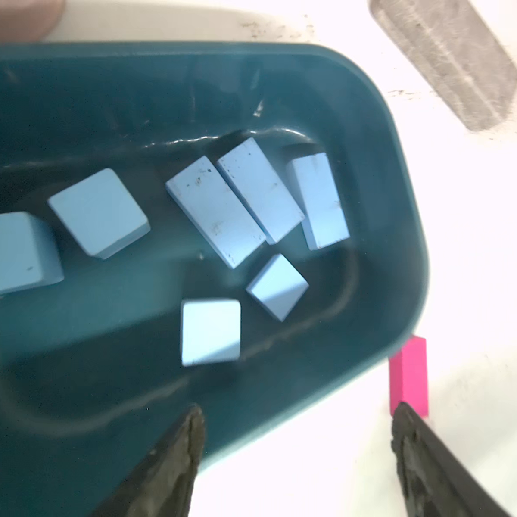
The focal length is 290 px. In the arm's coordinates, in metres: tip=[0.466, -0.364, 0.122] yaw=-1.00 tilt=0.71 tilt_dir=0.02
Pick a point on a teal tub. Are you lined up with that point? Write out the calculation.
Teal tub: pixel (26, 113)
Spot straight below the gripper: (236, 356)
Error right in the image: about -0.101 m
Error up in the image: about 0.111 m
Image right, in the arm's axes = (cos(yaw), sin(yaw)) = (cos(-1.00), sin(-1.00)) = (0.540, -0.841)
Image up, in the arm's axes = (-sin(yaw), cos(yaw)) = (0.841, 0.540)
Move = error right * image right + error up * image up = -0.101 * (0.540, -0.841) + 0.111 * (0.841, 0.540) = (0.039, 0.145) m
Goal = tip + move = (0.466, -0.364) + (0.039, 0.145) = (0.505, -0.219) m
Distance to move = sqrt(0.039^2 + 0.145^2) = 0.150 m
Lined up (within 0.02 m)? 0.150 >= 0.02, so no
